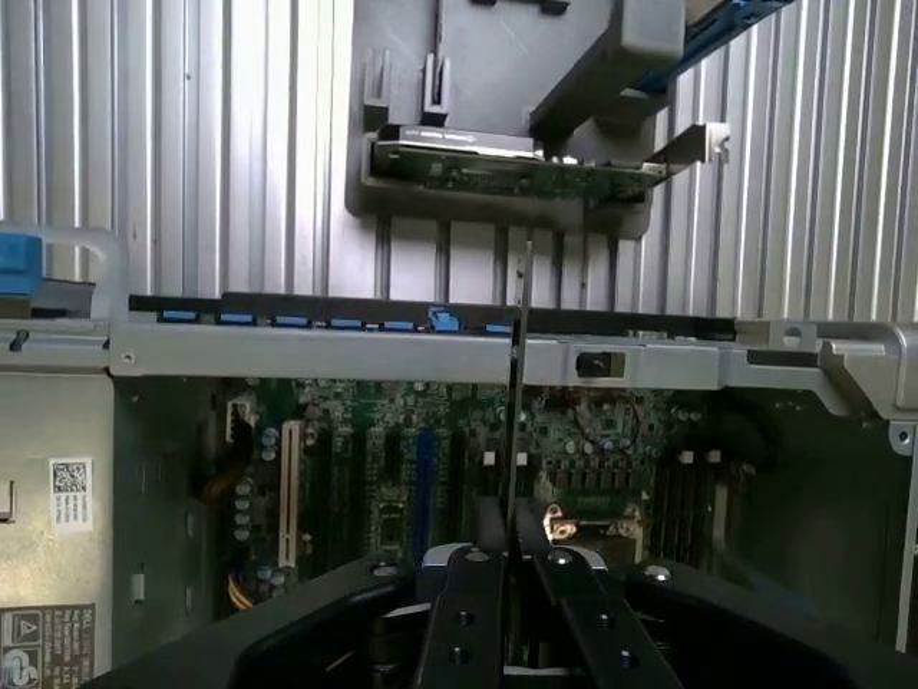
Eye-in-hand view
[request] Range to the sockets, in cm?
[reply] 36.1
[request] Range to the white sticker, in cm?
[reply] 19.3
[request] Range to the green expansion card, in cm?
[reply] 30.3
[request] Before I go further, how long is the white sticker, in cm?
[reply] 2.6
